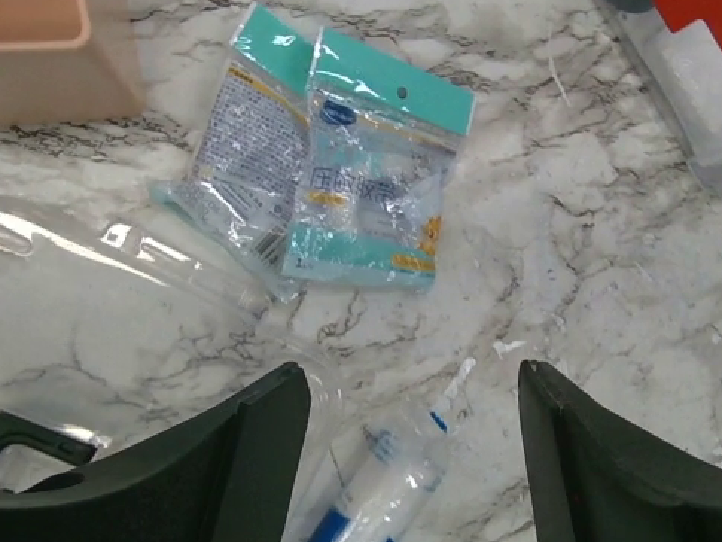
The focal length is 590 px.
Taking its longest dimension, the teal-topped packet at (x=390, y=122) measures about 3.7 inches.
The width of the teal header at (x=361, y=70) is 0.8 inches.
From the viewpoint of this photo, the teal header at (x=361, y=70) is 9.2 inches away.
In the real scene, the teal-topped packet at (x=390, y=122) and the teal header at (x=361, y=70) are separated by 0.9 inches, point to point.
